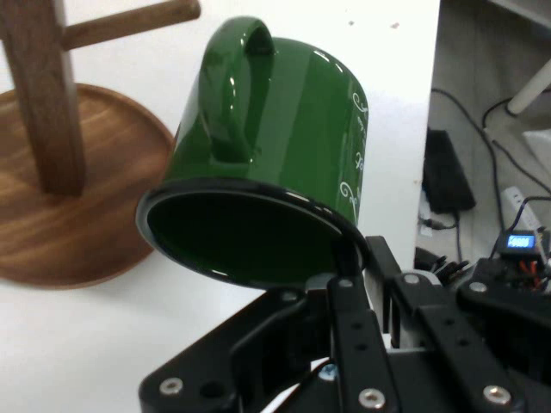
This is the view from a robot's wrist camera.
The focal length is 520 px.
> which one is more distant pixel (157,331) or the green mug @ (285,163)
(1) the green mug @ (285,163)
(2) pixel (157,331)
(2)
> How far does pixel (285,228) lie from the point of view of this shot?
(1) 1.024 m
(2) 0.231 m
(3) 0.487 m
(2)
> Looking at this photo, what's the depth of pixel (145,168)?
(1) 0.165 m
(2) 0.359 m
(3) 0.076 m
(2)
> For this image, determine the depth of pixel (125,169).
(1) 0.355 m
(2) 0.183 m
(3) 0.049 m
(4) 0.095 m
(1)
> Of pixel (501,113) and pixel (362,329), which one is farther from the camera?
(1) pixel (501,113)
(2) pixel (362,329)
(1)
> How long would a straight line from the green mug @ (285,163) to pixel (285,228) be?
(1) 0.033 m
(2) 0.067 m
(3) 0.017 m
(2)
> camera to pixel (190,354) distance pls
(1) 0.194 m
(2) 0.321 m
(3) 0.529 m
(4) 0.118 m
(4)
